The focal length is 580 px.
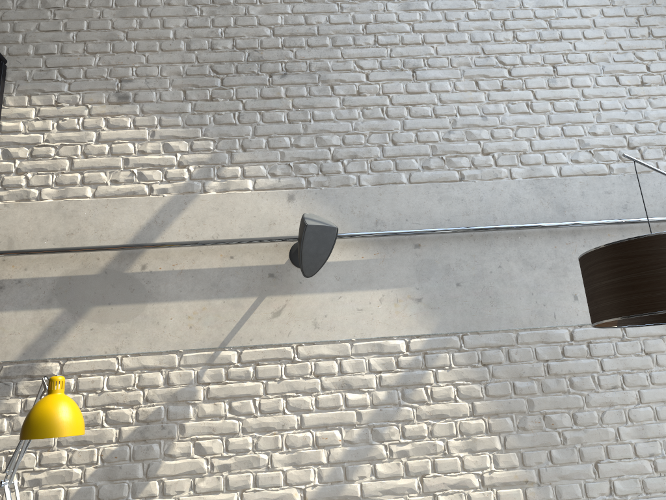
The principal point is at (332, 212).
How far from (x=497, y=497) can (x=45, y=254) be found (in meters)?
2.41

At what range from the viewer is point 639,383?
277 cm

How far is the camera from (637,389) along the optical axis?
9.09 feet

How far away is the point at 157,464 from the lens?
256 centimetres

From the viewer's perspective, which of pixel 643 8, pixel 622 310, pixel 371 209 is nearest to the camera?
pixel 622 310

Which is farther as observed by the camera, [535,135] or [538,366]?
[535,135]

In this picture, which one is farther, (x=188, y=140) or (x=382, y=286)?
(x=188, y=140)

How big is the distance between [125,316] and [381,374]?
125cm

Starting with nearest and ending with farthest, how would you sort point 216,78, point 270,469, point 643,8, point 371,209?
point 270,469, point 371,209, point 216,78, point 643,8

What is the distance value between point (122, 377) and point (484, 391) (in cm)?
169

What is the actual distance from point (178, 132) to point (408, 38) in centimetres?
140

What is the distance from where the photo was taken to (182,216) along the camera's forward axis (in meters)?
2.91

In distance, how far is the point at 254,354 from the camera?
2722 millimetres

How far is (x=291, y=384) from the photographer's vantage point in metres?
2.69

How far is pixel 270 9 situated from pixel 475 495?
8.98 feet

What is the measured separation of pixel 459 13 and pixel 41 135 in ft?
7.93

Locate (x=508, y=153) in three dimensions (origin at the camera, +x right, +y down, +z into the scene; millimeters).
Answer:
(950, -317, 3118)

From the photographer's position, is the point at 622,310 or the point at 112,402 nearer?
the point at 622,310

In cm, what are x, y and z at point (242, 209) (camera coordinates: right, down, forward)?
(-46, -2, 294)

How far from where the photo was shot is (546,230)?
2988 mm

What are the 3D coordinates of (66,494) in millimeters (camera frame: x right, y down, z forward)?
(-1163, 1227, 2508)

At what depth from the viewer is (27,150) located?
2.99m

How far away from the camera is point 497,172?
3.08m
